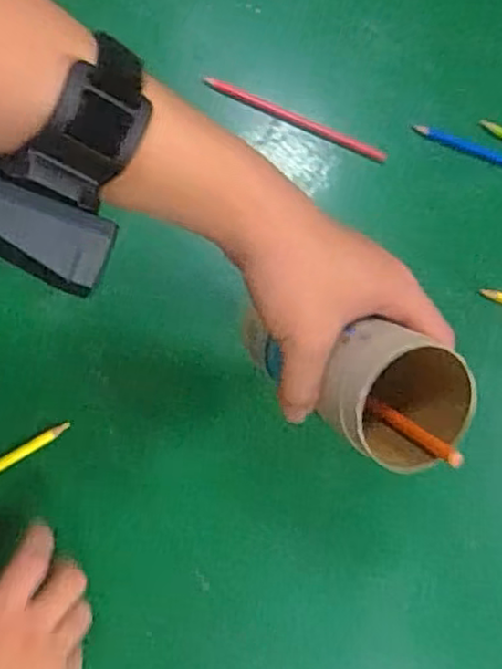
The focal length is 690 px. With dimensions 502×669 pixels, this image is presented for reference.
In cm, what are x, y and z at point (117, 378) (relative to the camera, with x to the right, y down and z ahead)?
(-10.8, 3.5, 55.6)

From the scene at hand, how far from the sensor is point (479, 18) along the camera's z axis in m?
0.585

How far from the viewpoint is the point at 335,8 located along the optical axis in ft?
1.940

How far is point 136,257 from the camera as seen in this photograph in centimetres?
53.3

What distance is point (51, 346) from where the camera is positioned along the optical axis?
0.545 meters

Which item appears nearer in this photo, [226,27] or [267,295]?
[267,295]

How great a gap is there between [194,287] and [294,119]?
0.165m

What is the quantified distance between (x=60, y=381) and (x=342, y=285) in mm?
298

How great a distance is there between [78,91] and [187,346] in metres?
0.316

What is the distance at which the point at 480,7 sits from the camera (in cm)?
59.0

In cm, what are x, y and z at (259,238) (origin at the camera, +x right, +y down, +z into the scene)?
(0.4, -4.4, 31.3)

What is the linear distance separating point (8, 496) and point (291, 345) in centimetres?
32.3

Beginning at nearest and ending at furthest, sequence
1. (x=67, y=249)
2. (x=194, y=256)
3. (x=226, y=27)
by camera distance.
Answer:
(x=67, y=249) < (x=194, y=256) < (x=226, y=27)

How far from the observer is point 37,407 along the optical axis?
545 mm

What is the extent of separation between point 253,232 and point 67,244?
0.272 ft

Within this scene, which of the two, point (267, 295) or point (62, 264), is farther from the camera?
point (267, 295)

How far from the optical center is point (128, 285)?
1.774 ft

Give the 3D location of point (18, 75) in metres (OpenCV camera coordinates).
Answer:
(-0.085, -0.095, 0.247)

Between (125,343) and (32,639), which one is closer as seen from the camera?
(32,639)

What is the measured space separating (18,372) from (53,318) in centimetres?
5.0

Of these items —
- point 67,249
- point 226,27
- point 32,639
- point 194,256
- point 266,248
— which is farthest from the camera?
point 226,27

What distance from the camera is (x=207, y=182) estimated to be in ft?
0.984

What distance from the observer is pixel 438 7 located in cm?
59.3
